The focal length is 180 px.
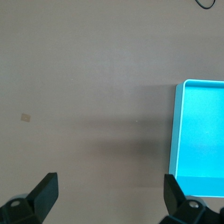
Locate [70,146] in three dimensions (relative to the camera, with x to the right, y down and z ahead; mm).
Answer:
(-133, 111, 596)

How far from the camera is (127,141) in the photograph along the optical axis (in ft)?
1.90

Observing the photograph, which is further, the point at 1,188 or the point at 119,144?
the point at 1,188

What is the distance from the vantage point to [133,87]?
1.826ft

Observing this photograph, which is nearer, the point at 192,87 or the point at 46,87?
the point at 192,87

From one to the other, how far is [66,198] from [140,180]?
0.844 ft

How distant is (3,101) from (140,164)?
48.3 cm

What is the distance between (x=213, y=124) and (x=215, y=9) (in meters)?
0.35

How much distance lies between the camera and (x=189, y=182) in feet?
1.79

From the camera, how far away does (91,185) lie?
0.61 meters

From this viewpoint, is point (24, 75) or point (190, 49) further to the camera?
point (24, 75)

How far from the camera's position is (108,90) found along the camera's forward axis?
0.56 meters

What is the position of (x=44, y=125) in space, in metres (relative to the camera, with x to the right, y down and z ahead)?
(-0.216, 0.043, 0.593)

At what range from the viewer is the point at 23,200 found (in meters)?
0.11

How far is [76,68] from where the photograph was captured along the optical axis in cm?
56.2

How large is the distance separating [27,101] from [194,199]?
0.58 meters

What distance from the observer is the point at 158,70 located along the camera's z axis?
54.5cm
